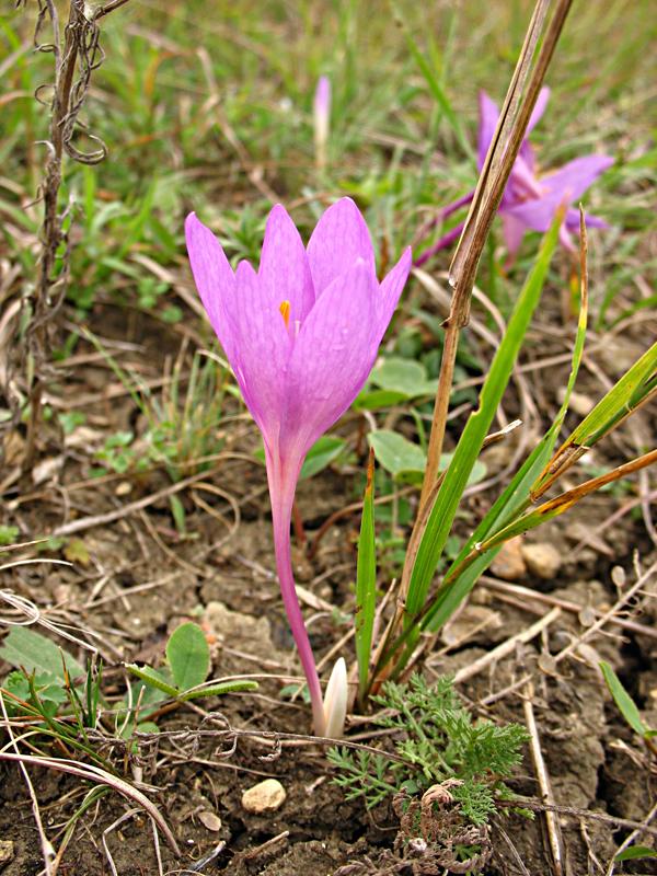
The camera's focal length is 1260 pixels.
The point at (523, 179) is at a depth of 418mm.
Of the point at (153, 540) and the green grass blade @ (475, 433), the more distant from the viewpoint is the point at (153, 540).
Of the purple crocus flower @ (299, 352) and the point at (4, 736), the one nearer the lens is the purple crocus flower @ (299, 352).
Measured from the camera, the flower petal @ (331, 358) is 263mm away.
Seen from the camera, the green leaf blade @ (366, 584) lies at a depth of 298mm.
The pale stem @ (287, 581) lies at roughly 294mm from the camera.
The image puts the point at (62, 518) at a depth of 384mm.
